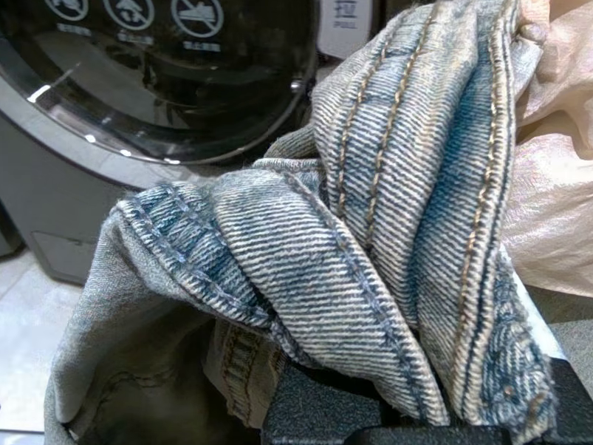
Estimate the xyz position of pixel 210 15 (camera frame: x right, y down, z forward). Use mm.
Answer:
(-91, -225, 531)

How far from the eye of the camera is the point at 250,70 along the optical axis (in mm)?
570

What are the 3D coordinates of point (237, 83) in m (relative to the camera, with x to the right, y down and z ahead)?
(-0.069, -0.168, 0.586)

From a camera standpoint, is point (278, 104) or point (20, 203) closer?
point (278, 104)

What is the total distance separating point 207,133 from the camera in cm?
64.7

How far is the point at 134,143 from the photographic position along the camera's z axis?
0.671m

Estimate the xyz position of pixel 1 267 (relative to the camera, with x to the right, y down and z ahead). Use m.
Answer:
(-0.572, 0.087, 1.021)

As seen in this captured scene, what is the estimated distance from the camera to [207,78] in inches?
23.18

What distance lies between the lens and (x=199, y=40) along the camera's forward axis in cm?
55.4

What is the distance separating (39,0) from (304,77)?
1.000 feet

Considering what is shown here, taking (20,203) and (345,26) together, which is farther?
(20,203)

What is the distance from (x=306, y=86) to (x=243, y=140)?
0.388 ft

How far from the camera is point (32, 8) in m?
0.577

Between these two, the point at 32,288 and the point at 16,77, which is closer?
the point at 16,77

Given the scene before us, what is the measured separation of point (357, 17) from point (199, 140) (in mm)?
274

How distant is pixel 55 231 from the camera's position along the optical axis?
2.790ft

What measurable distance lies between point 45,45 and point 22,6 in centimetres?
4.6

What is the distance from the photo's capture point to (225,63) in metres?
0.570

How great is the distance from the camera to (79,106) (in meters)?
0.661

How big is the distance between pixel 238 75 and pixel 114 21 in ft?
0.476

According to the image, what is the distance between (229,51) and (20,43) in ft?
0.857
